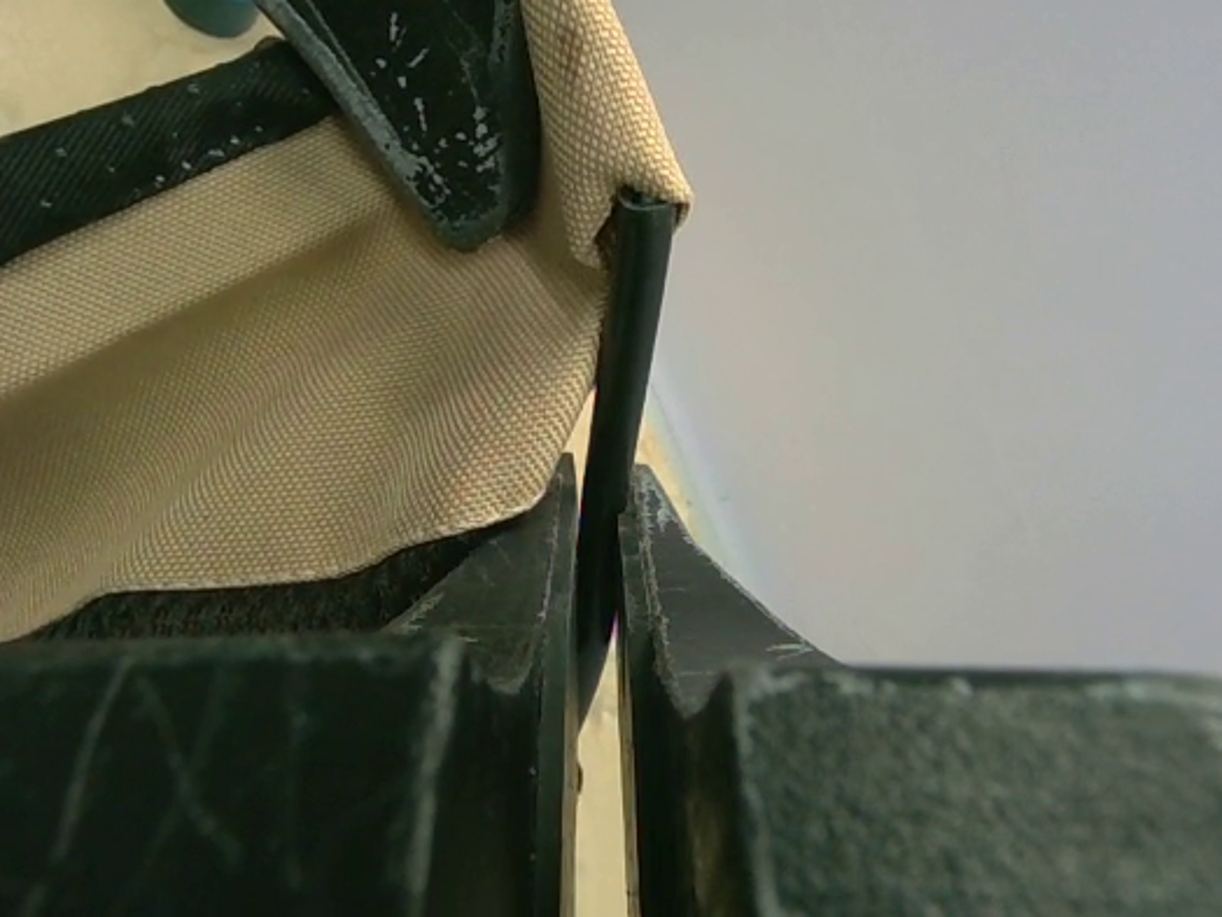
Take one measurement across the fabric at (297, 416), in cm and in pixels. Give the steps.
Real size ~ 5.5 cm
Edges: (154, 196), (387, 554)
Apparent size = sqrt((387 - 154)**2 + (554 - 196)**2) = 427 px
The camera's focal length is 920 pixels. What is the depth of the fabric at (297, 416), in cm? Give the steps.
Depth = focal length * real size / apparent size = 920 * 5.5 / 427 = 11.9 cm
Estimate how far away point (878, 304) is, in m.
0.63
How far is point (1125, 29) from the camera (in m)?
0.49
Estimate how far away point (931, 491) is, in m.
0.65
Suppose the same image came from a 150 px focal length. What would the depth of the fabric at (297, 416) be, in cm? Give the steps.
Depth = focal length * real size / apparent size = 150 * 5.5 / 427 = 1.9 cm
